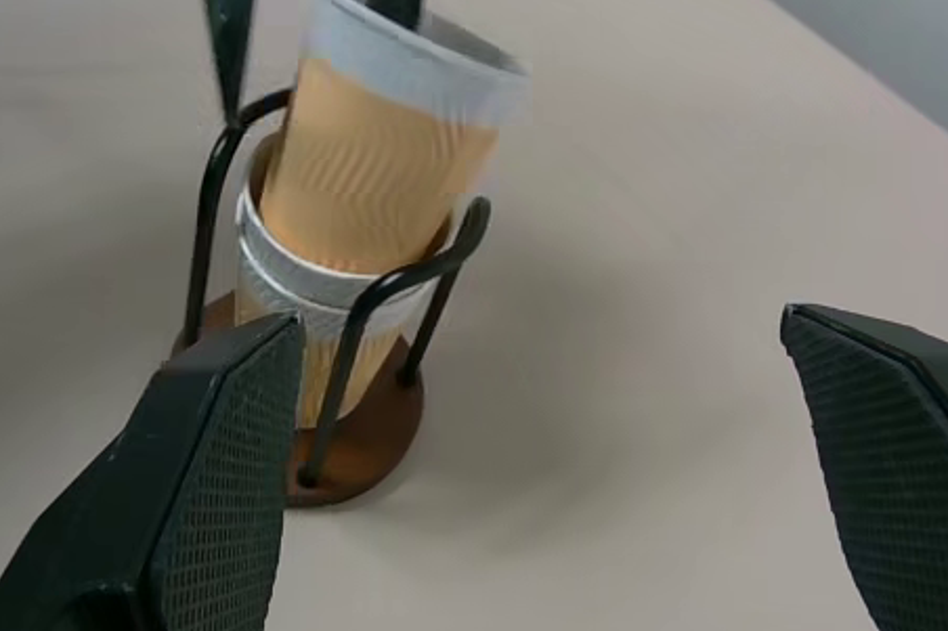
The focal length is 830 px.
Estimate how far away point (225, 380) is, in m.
0.079
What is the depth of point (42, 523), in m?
0.064
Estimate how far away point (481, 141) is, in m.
0.250
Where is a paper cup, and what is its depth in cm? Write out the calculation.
Pixel: (397, 112)
Edge pixels: (290, 104), (474, 181)
Span in pixels = sqrt((474 - 290)**2 + (181 - 104)**2) = 199 px
True span ~ 6.1 cm
Depth = focal length * true span / span in pixels = 830 * 6.1 / 199 = 25.4 cm
